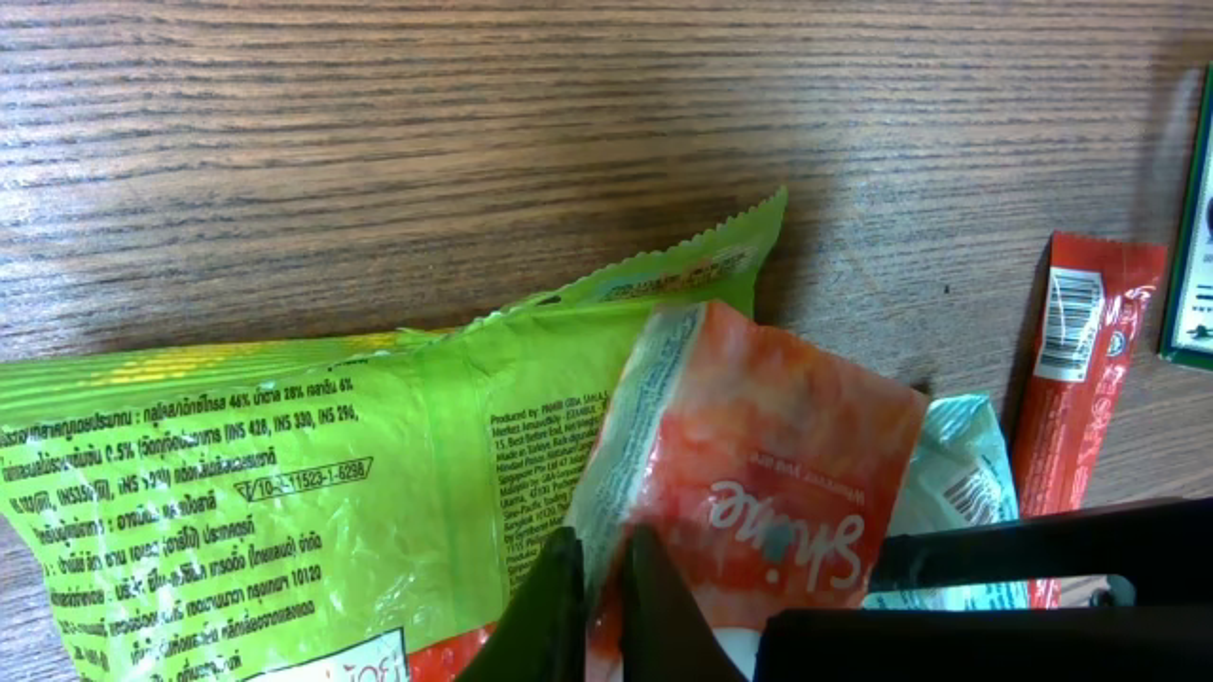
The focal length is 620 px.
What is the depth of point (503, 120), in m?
0.122
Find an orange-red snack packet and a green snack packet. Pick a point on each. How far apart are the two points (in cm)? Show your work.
Orange-red snack packet: at (760, 434), depth ≈ 10.2 cm
Green snack packet: at (285, 523), depth ≈ 9.5 cm
Gap across the image ≈ 7.7 cm
Depth gap = 10.2 - 9.5 = 0.7 cm
Distance = √(gap across the image² + depth gap²) = √(7.7² + 0.7²) = 7.7 cm
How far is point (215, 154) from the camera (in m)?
0.107
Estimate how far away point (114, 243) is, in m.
0.105
